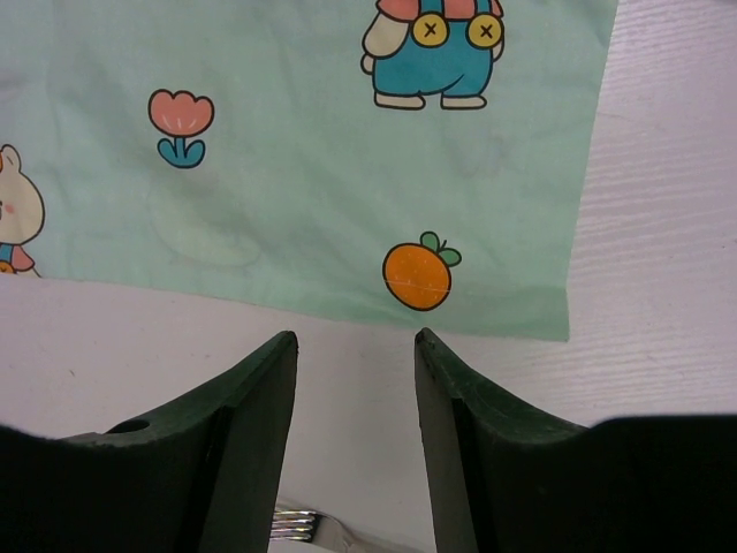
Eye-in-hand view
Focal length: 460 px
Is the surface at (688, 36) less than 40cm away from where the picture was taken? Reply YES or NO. YES.
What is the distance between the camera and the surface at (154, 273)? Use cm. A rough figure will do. Roughly 26cm from the viewpoint.
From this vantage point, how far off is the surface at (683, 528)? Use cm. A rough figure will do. Close to 3cm.
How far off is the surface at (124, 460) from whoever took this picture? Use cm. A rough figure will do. Around 5cm.
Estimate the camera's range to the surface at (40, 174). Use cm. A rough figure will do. About 26cm from the camera.
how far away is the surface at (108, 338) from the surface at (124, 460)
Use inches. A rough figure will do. Around 11in.
